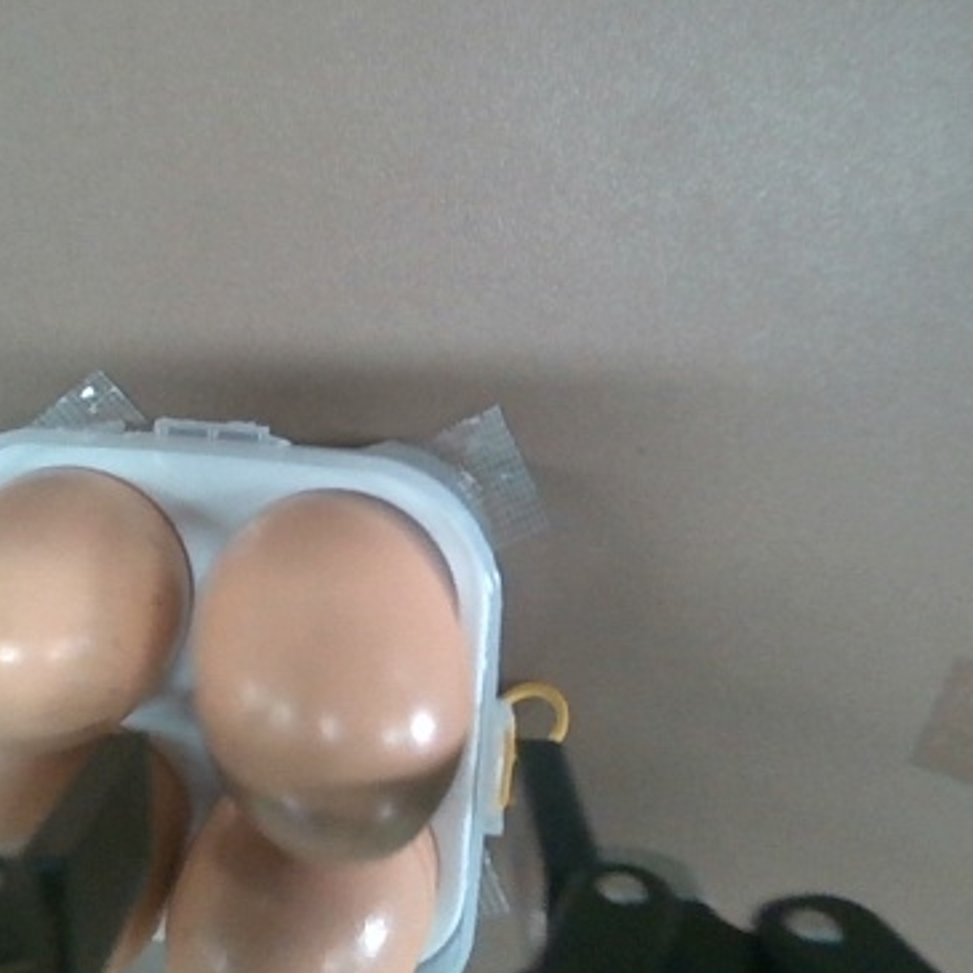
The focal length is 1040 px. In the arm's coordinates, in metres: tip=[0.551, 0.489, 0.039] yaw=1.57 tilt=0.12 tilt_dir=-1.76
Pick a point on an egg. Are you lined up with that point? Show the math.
Egg: at (302, 923)
Going straight down, the gripper lands at: (335, 792)
Offset right in the image ≈ -0.001 m
Offset up in the image ≈ -0.010 m
Image right, in the arm's axes = (cos(yaw), sin(yaw)) = (cos(1.57), sin(1.57)) = (0.001, 1.000)
Image up, in the arm's axes = (-sin(yaw), cos(yaw)) = (-1.000, 0.001)
Move = offset right × image right + offset up × image up = -0.001 × (0.001, 1.000) + (-0.010) × (-1.000, 0.001) = (0.010, -0.001) m
Goal = tip + move = (0.551, 0.489) + (0.010, -0.001) = (0.561, 0.488) m
Distance to move = √(0.010² + (-0.001)²) = 0.010 m
Lined up (within 0.02 m)? 0.010 < 0.02, so yes
